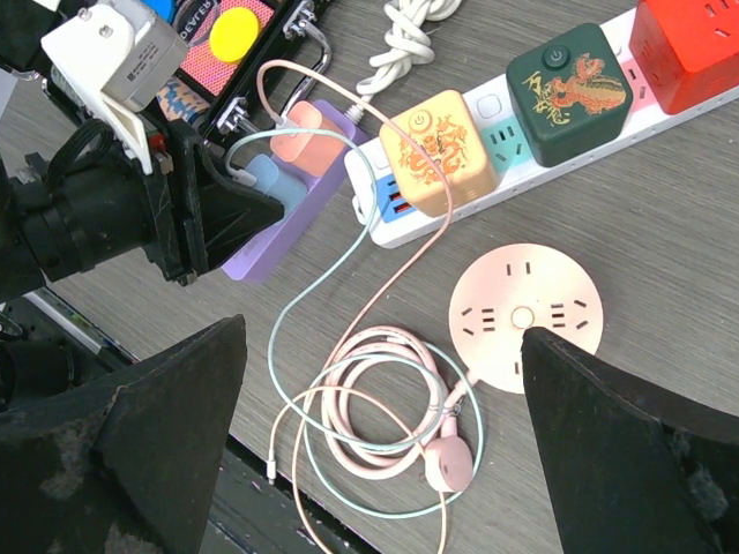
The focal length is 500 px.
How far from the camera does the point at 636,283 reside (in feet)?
1.084

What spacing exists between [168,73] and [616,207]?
11.38 inches

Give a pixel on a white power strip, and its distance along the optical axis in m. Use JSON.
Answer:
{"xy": [589, 149], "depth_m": 0.313}

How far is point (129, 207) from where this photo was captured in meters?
0.273

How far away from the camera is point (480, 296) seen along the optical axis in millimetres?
340

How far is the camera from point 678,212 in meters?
0.325

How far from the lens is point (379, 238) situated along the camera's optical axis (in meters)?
0.371

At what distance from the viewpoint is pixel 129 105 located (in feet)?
0.775

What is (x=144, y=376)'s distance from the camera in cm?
10.0

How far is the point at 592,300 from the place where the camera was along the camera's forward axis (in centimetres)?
31.4

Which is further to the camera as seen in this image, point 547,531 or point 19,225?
point 547,531

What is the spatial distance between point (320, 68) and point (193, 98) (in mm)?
111

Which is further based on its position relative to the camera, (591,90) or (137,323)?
(137,323)

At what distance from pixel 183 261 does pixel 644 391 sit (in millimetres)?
275

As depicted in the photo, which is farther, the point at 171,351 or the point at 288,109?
the point at 288,109

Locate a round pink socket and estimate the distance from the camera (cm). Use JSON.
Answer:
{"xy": [524, 315], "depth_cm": 32.7}

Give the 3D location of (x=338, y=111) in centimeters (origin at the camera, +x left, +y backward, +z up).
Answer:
(2.5, -42.2, 13.9)

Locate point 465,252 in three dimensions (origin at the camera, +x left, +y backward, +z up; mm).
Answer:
(-73, -375, 19)

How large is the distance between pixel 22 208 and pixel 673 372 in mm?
386
